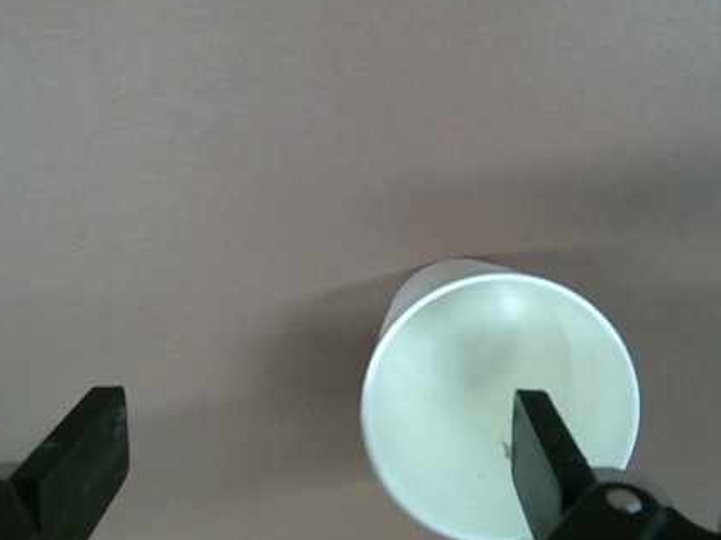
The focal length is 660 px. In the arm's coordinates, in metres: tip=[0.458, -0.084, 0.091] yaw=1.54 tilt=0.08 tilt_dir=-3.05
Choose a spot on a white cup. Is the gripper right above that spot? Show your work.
White cup: pixel (474, 330)
Where the gripper would land: (338, 331)
Offset right in the image ≈ 0.054 m
Offset up in the image ≈ 0.000 m
Image right, in the arm's axes = (cos(yaw), sin(yaw)) = (cos(1.54), sin(1.54)) = (0.031, 1.000)
Image up, in the arm's axes = (-sin(yaw), cos(yaw)) = (-1.000, 0.031)
Move = offset right · image right + offset up · image up = 0.054 · (0.031, 1.000) + 0.000 · (-1.000, 0.031) = (0.002, 0.054) m
New position = tip + move = (0.458, -0.084) + (0.002, 0.054) = (0.460, -0.030) m
Length of the move = √(0.002² + 0.054²) = 0.054 m
Lined up (within 0.02 m)? 0.054 ≥ 0.02, so no
